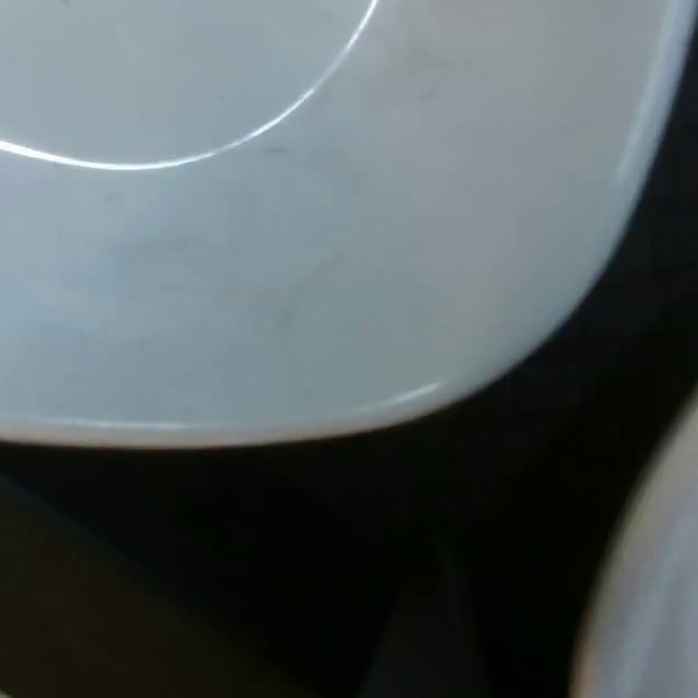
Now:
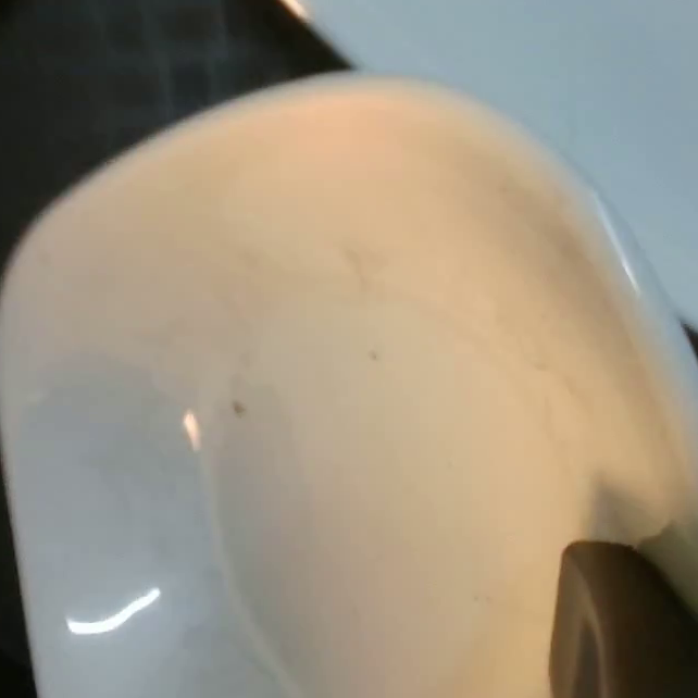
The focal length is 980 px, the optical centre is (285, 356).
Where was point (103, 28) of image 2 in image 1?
out of view
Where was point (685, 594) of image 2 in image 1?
on the gripper
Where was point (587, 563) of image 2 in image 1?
on the gripper
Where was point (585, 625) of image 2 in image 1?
on the gripper
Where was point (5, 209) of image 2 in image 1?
out of view
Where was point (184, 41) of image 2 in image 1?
out of view
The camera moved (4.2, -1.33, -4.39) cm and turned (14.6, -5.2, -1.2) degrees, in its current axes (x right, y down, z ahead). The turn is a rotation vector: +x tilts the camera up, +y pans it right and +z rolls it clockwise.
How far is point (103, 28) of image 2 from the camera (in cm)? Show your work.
Match in image 1: out of view, so can't triangulate
Depth by eye ≈ 17.0 cm
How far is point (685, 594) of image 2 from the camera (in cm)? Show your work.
Match in image 1: it moves with the camera, so can't triangulate
Depth by eye ≈ 10.0 cm
